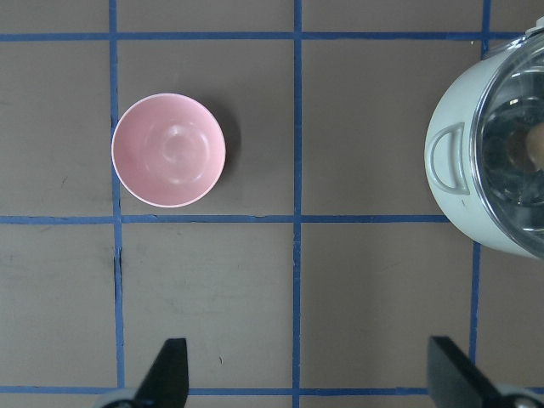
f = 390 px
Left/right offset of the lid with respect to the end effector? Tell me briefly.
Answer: Roughly 0.269 m right for the lid.
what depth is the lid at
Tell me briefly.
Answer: Estimated at 0.474 m.
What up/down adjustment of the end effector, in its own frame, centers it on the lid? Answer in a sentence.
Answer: That's 0.100 m up, gripper frame.
